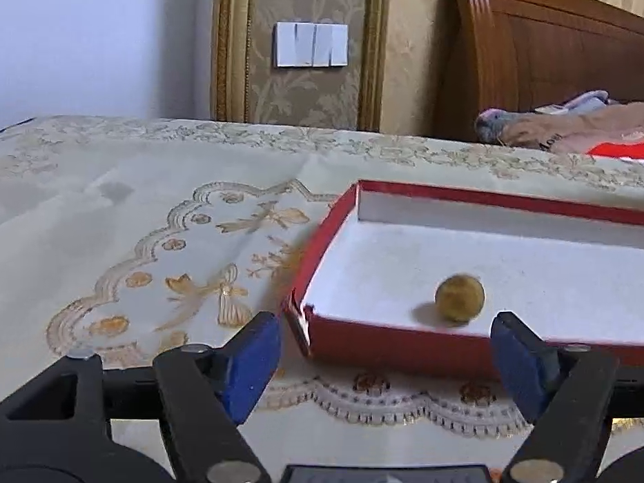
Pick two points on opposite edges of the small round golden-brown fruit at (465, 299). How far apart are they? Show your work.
Actual span ≈ 2.8 cm
Opposite edges: (435, 299), (484, 299)
Span in the image = 484 - 435 = 49 px
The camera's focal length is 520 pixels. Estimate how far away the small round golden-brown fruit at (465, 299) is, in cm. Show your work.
Depth = focal length · actual span / span in the image = 520 · 2.8 / 49 = 29.7 cm
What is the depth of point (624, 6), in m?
2.014
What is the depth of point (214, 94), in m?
0.923
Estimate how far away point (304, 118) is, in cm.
108.9
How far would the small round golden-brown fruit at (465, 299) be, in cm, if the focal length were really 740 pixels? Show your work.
Depth = focal length · actual span / span in the image = 740 · 2.8 / 49 = 42.3 cm
